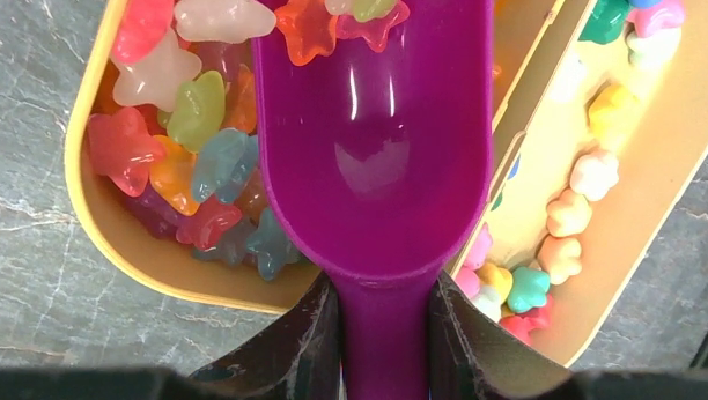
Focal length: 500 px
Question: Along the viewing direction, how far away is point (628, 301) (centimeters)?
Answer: About 30.6 centimeters from the camera.

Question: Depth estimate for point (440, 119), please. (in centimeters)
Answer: 14.4 centimeters or so.

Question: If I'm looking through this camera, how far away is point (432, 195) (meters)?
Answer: Somewhere near 0.142 meters.

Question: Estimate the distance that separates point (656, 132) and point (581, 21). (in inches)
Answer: Around 3.9 inches, point to point.

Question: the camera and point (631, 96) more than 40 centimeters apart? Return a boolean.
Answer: false

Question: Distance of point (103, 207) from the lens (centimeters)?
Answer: Roughly 12.2 centimeters from the viewpoint.

